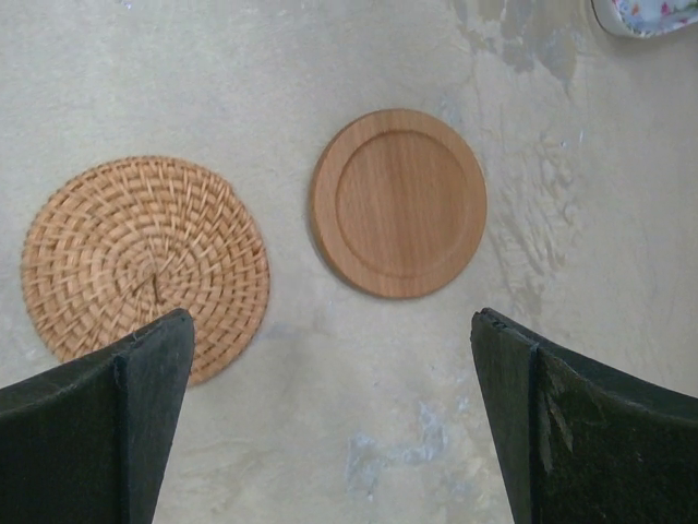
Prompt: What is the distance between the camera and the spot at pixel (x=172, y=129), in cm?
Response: That's 20 cm.

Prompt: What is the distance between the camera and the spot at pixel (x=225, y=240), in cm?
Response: That's 20 cm.

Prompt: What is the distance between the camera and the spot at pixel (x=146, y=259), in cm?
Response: That's 20 cm.

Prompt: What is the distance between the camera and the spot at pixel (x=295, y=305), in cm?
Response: That's 22 cm.

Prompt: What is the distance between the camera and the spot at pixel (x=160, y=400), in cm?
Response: That's 12 cm.

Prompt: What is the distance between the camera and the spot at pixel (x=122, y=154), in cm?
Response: That's 19 cm.

